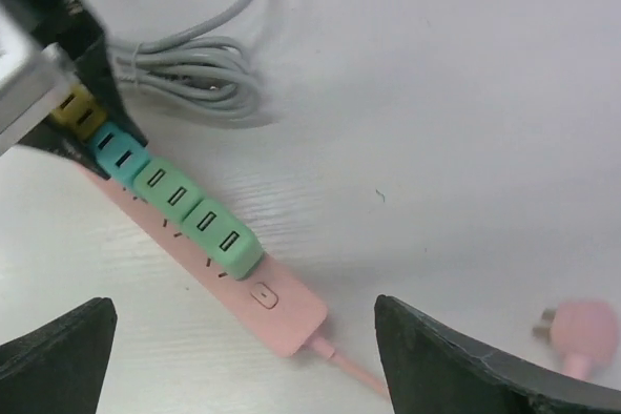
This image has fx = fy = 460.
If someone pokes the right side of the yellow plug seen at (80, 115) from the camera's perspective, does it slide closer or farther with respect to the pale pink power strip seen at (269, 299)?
Farther.

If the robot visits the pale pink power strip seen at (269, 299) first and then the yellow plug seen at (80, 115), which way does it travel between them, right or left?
Left.

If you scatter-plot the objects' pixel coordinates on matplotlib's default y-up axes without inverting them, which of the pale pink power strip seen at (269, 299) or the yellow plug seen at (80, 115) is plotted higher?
The pale pink power strip.

